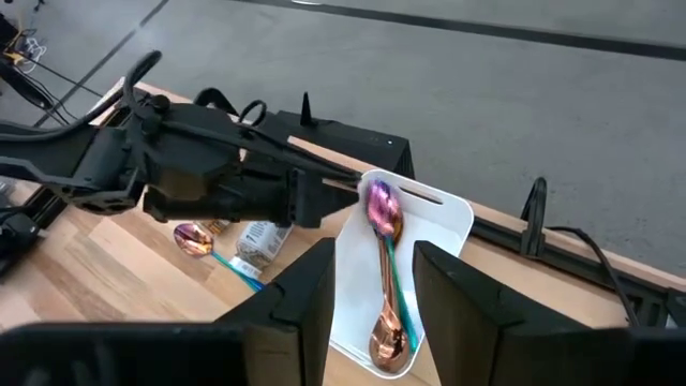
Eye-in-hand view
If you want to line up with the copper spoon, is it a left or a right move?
right
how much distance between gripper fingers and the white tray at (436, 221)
34.7 centimeters
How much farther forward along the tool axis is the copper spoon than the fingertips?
17.9 centimeters
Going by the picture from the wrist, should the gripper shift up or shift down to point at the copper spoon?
down
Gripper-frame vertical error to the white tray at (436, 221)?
down by 12.9 centimeters
